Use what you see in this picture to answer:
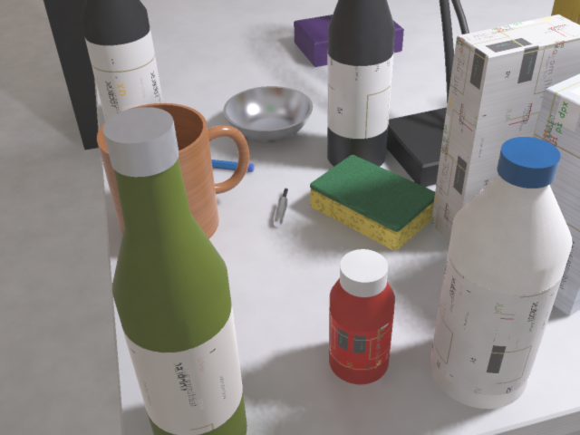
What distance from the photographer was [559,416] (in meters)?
0.43

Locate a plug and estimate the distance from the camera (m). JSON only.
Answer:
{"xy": [281, 208], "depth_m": 0.587}

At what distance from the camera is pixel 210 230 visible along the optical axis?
0.57 meters

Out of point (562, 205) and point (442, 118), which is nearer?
point (562, 205)

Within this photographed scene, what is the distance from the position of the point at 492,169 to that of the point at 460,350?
0.545 ft

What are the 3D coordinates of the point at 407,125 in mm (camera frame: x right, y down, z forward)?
(120, -94, 658)

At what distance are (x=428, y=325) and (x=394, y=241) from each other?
0.09m

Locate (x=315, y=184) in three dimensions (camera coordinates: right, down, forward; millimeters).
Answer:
(23, -30, 583)

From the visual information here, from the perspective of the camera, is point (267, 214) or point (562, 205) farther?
point (267, 214)

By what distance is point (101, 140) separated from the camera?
0.52 m

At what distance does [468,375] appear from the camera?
1.358 feet

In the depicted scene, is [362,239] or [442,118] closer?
[362,239]

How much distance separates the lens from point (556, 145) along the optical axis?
1.436 ft

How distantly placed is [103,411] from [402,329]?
0.93m

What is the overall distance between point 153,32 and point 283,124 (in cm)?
33.1

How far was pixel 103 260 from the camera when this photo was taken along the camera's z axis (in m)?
1.59

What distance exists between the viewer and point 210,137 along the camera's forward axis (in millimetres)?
549

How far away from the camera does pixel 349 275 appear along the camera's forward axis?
1.307ft
